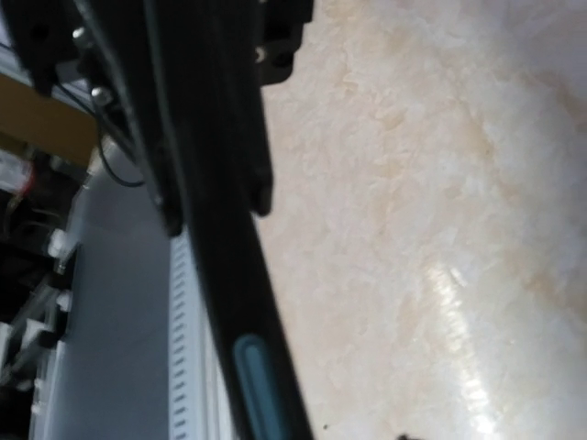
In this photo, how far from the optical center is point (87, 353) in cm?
56.6

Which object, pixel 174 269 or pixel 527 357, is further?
pixel 174 269

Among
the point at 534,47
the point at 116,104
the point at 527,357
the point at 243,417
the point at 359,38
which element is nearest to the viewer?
the point at 243,417

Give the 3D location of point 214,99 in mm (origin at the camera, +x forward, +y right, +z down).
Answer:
(84, -14, -22)

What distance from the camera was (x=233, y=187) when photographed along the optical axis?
0.261ft

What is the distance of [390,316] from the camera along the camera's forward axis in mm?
252

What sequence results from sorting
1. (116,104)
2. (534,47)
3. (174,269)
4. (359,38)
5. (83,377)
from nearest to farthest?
(116,104) < (534,47) < (359,38) < (174,269) < (83,377)

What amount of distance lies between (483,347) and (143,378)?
336 millimetres

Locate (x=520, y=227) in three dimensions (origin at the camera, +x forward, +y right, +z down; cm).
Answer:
(21.2, 11.2, 0.4)

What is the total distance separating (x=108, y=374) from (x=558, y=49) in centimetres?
51.5

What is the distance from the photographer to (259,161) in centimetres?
9.2

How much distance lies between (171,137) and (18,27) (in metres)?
0.085

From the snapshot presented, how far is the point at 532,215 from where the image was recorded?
8.24 inches

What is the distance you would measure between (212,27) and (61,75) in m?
0.086

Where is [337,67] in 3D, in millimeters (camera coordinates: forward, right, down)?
(378, 41, -127)

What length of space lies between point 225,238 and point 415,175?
219 mm

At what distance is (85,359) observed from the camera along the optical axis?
56.4 cm

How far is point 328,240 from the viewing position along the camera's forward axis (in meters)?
0.312

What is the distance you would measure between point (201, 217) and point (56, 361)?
69.4 cm

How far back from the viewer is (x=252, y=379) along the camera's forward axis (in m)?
0.068

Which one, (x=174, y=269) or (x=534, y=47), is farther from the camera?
(x=174, y=269)

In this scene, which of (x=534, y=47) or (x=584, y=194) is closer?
(x=584, y=194)

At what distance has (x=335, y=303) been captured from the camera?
11.30 inches
